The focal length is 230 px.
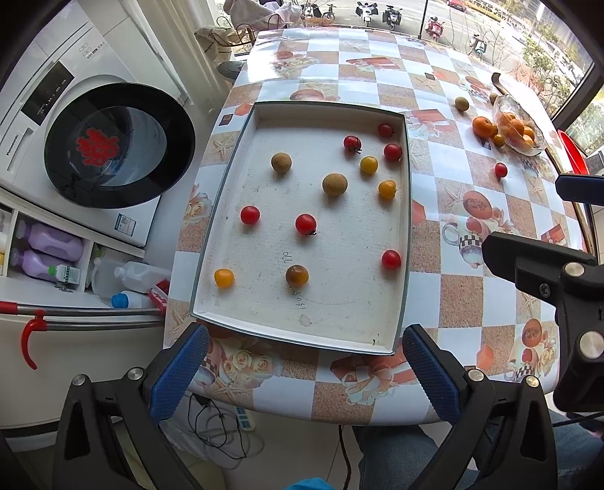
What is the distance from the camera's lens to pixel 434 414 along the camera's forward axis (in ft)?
0.64

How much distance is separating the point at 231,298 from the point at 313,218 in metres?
0.13

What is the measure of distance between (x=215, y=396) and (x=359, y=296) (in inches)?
8.22

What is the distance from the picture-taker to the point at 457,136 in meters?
0.27

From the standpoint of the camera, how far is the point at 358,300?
0.24 metres

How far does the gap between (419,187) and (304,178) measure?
5.69 inches

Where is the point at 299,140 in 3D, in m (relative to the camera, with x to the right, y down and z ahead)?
(-0.006, -0.157, 0.285)

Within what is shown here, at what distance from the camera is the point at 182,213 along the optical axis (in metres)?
0.91

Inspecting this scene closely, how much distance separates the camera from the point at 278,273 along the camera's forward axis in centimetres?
24.9

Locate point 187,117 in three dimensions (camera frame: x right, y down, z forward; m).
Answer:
(-0.296, -0.358, 0.459)

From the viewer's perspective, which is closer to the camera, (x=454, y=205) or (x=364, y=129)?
(x=454, y=205)

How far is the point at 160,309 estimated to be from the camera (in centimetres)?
57.9

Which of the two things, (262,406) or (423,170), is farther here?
(423,170)

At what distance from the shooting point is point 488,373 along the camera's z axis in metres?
0.19

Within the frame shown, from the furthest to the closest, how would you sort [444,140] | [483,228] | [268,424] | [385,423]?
1. [268,424]
2. [444,140]
3. [483,228]
4. [385,423]

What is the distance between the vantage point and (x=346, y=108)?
26.1 cm

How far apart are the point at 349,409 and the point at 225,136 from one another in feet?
1.31

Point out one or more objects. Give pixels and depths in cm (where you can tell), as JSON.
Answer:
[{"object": "washing machine", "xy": [94, 151]}, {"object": "shallow grey tray", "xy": [405, 211], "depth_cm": 23.3}]
